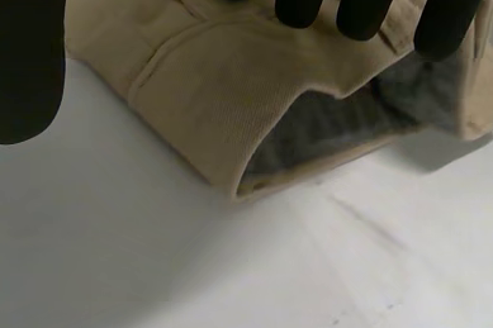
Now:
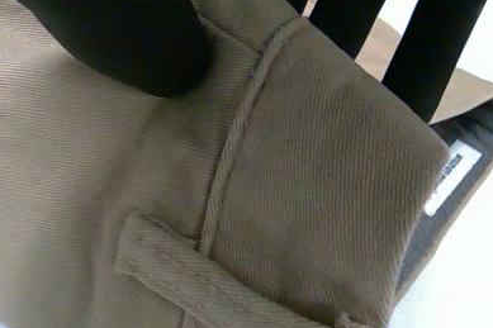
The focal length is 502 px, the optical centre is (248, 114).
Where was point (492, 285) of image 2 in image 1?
out of view
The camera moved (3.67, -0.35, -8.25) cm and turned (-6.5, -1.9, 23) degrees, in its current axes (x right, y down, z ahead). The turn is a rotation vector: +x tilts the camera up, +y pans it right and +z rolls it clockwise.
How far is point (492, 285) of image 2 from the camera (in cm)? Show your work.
In image 1: out of view, so can't triangulate
Depth by eye ≈ 24.5 cm
